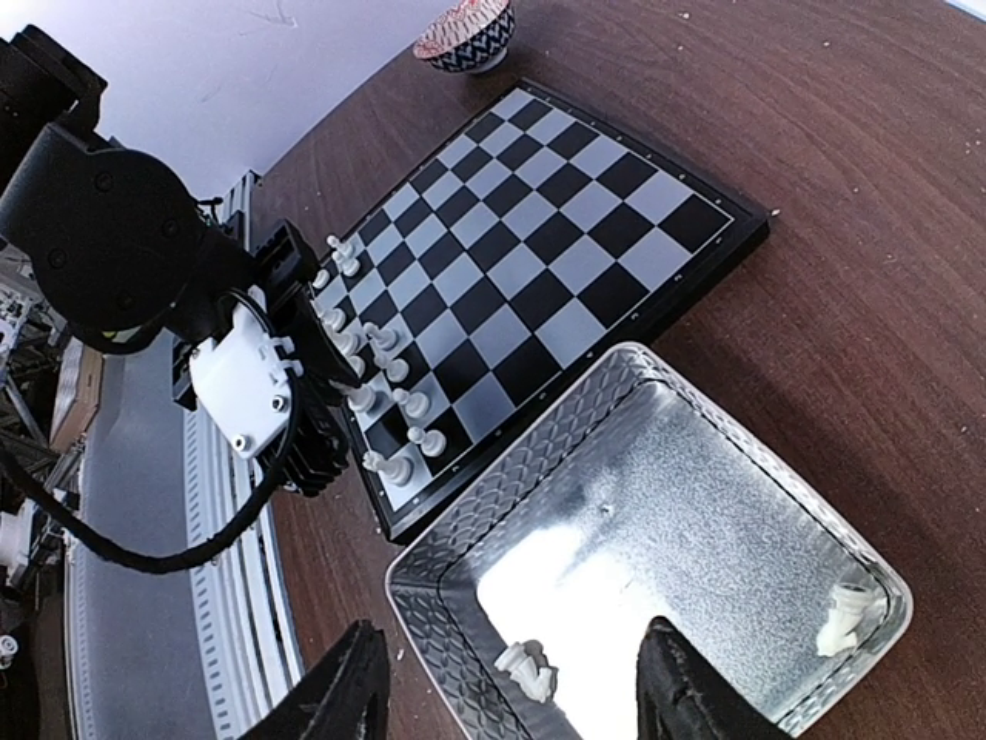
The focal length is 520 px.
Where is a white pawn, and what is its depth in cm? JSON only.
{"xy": [433, 443], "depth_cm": 29.6}
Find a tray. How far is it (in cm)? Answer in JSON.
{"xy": [635, 507], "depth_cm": 24.0}
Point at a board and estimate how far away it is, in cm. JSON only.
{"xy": [549, 239], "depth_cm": 32.1}
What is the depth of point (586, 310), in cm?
28.7
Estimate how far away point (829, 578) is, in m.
0.18
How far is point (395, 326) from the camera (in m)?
0.36
